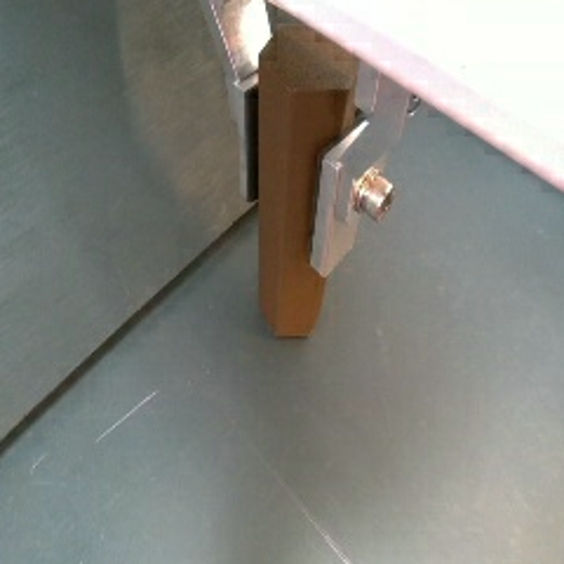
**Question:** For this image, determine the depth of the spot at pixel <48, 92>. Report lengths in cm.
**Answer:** 15.2

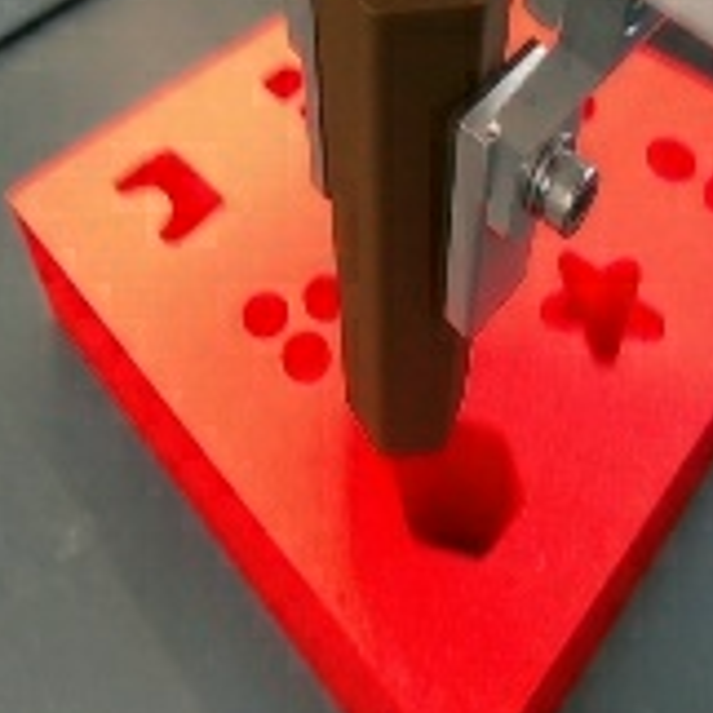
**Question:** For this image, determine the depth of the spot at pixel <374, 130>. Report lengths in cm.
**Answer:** 12.5

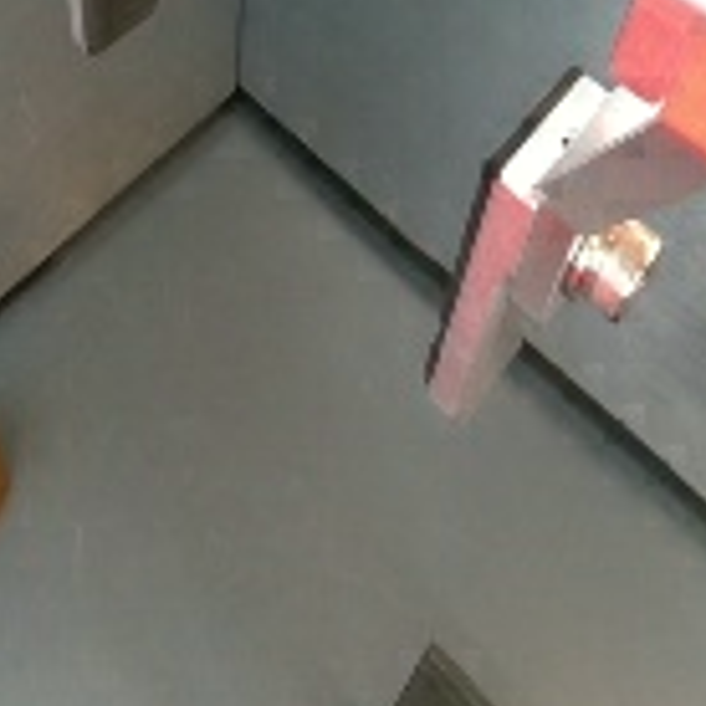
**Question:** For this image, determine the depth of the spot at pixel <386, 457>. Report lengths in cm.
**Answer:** 33.0

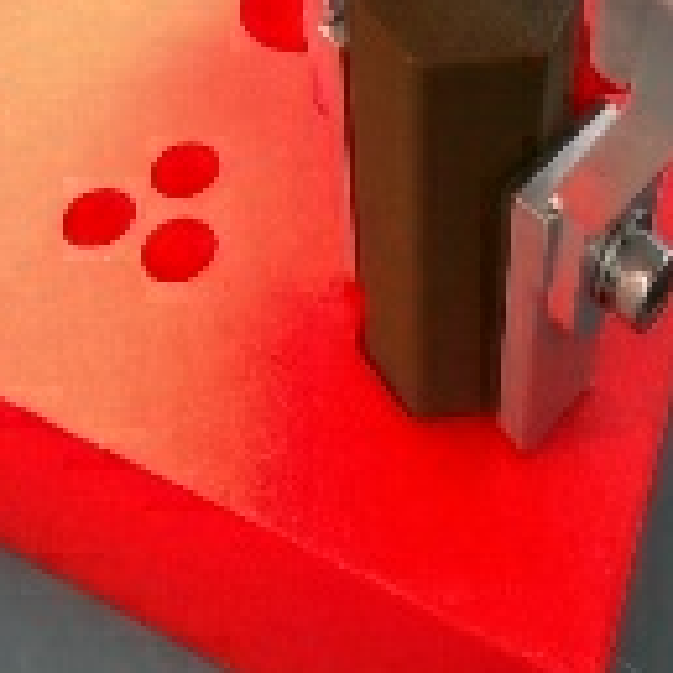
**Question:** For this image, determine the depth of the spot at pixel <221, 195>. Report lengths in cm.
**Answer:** 18.5

